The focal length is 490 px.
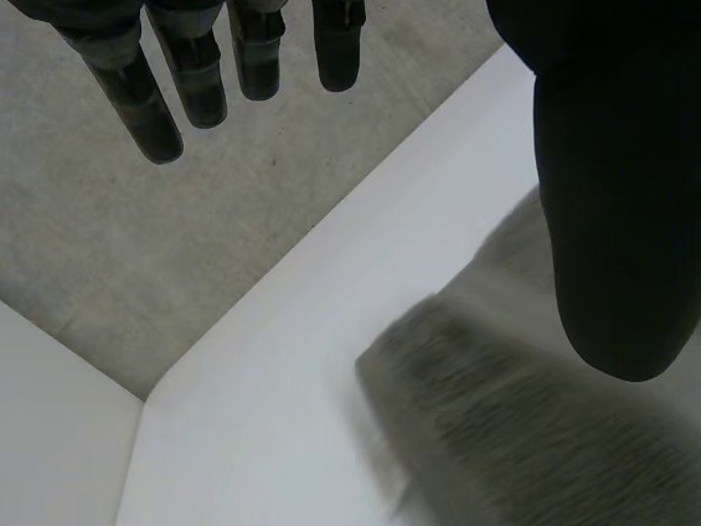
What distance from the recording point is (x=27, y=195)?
1.912 ft

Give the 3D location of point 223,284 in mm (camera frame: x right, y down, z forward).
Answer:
(-174, 30, 671)

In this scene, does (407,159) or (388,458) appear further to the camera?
(407,159)

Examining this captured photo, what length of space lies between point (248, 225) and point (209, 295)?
11.2 centimetres

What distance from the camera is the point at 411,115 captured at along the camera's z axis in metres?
0.69

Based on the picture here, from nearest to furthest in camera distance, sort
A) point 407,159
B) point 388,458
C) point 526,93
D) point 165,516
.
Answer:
point 388,458
point 165,516
point 526,93
point 407,159

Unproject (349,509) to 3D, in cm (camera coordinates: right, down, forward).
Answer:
(-0.1, 12.2, 23.7)

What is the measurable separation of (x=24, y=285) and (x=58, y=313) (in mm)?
51

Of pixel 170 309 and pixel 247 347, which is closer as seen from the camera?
pixel 247 347

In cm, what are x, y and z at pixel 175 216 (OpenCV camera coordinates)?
(-22.6, -6.0, 63.3)

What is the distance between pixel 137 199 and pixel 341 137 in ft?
0.91

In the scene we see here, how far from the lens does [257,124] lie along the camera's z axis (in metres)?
0.64

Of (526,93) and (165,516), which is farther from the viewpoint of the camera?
(526,93)

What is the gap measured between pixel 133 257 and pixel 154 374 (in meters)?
0.17

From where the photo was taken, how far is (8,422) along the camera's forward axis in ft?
1.49

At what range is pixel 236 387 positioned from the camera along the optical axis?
1.478 feet

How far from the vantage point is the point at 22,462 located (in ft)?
1.41

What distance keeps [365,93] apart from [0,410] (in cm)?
54.9

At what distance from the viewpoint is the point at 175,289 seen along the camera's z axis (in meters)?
0.66

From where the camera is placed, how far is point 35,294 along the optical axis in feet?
2.00

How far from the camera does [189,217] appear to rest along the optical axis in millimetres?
639

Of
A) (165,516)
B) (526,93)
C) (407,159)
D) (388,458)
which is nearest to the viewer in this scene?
(388,458)

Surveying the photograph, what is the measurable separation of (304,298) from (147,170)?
0.28 m
